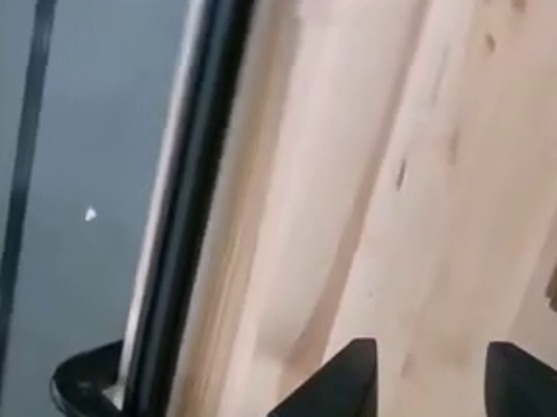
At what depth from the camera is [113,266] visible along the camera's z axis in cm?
183.2

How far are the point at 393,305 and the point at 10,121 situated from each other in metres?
1.91

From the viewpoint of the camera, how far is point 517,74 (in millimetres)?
269

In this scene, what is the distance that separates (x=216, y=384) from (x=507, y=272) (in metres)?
0.19

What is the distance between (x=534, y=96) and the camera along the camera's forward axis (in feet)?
0.87

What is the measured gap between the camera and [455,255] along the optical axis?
0.29 metres

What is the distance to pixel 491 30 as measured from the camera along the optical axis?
27.5 cm

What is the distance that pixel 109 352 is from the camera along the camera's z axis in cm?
42.6

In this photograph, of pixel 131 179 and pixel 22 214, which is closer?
pixel 131 179

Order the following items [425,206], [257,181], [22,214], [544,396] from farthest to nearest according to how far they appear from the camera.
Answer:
[22,214] → [257,181] → [425,206] → [544,396]

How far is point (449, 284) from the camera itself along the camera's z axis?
29.2cm

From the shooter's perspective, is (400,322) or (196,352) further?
(196,352)

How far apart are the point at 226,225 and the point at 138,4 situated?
1473mm

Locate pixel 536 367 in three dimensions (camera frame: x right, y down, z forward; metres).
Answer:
(0.038, 0.023, 0.086)

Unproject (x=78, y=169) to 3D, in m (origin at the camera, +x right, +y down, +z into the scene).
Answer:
(-0.542, -0.102, 1.877)

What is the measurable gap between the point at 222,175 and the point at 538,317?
0.19m

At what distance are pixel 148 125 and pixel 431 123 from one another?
1494 mm

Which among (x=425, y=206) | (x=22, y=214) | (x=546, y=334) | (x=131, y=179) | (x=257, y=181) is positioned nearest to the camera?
(x=546, y=334)

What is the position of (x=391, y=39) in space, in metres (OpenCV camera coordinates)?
(0.055, -0.081, 0.304)

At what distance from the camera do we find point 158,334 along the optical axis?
0.39m

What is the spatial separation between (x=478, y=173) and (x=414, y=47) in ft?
0.22

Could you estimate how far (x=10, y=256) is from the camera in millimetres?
2073

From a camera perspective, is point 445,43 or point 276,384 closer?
point 445,43
